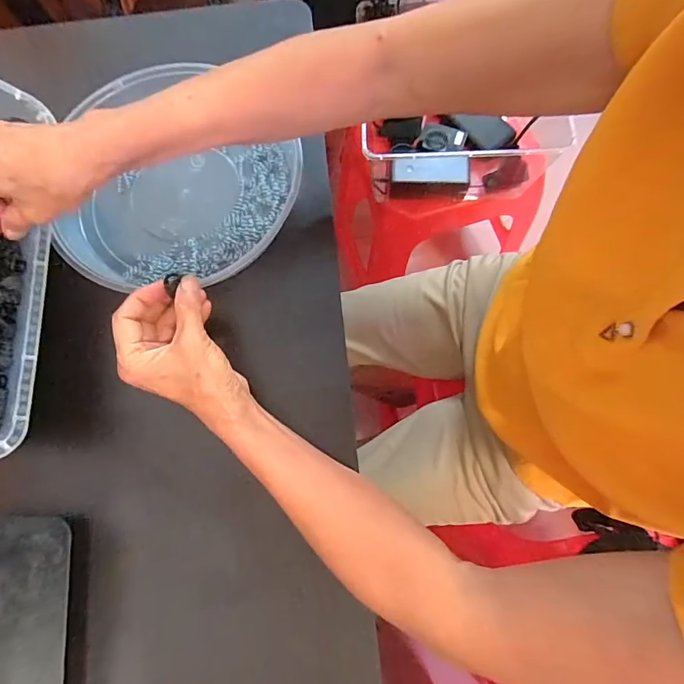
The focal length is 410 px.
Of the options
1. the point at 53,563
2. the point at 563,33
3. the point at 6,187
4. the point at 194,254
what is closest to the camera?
the point at 563,33

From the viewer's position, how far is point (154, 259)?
15.16 inches

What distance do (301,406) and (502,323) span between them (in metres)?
0.247

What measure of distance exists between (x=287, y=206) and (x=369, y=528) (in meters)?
0.267

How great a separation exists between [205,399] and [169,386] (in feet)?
0.094

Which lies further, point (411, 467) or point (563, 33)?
point (411, 467)

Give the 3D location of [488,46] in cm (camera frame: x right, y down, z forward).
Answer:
(8.9, -18.1, 25.1)

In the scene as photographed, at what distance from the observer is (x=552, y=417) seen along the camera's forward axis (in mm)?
320

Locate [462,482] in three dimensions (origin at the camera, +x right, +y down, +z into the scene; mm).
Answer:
(150, 175, 512)

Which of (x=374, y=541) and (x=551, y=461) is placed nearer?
(x=374, y=541)

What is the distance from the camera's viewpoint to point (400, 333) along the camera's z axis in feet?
1.875

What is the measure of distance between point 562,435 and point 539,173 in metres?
0.495

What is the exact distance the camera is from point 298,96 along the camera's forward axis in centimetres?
29.5

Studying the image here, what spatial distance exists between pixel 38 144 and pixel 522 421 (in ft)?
1.485

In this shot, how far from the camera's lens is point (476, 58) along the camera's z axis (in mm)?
259

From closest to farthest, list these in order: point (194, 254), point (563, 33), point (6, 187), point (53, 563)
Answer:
point (563, 33) → point (6, 187) → point (53, 563) → point (194, 254)

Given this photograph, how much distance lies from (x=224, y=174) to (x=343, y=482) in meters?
0.318

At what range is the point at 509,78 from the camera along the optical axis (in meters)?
0.263

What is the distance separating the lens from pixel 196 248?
1.264ft

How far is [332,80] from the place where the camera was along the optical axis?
291 mm

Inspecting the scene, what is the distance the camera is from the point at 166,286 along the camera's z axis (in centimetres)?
31.7

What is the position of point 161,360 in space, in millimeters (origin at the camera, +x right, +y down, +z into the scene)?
(-131, 13, 299)

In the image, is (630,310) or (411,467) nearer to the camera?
(630,310)
